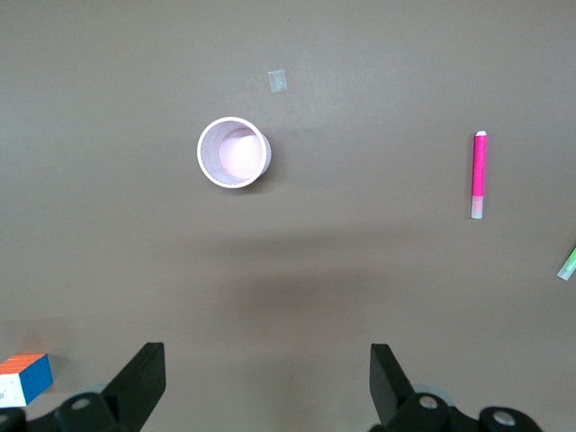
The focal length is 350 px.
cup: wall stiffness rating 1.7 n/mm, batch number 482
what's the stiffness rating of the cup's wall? 1.7 n/mm
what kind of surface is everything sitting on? it's a plain, smooth grey surface.
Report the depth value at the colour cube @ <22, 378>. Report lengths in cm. 57.5 cm.
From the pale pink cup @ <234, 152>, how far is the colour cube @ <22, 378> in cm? 51.4 cm.
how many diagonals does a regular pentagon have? a regular pentagon has five diagonals.
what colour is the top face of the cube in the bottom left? orange
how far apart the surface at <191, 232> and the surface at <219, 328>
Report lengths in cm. 17.4 cm.
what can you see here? there's a cup, a couple of markers, a colourful cube, a small bit of tape and two black gripper fingers.
